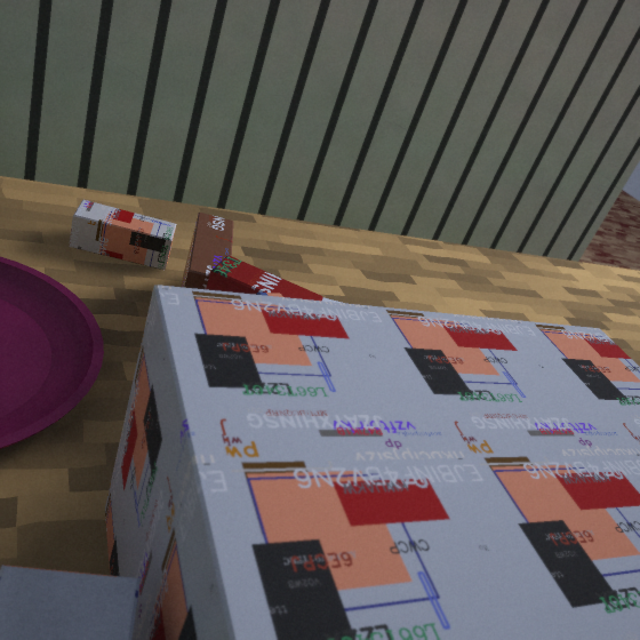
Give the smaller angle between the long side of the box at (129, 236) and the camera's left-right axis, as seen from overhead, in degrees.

About 4 degrees.

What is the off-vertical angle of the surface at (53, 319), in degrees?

About 69 degrees.

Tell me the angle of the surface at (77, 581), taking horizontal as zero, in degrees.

About 0 degrees.

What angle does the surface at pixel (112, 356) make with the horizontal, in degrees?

About 0 degrees.

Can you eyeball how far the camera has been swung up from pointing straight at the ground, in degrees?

About 59 degrees.

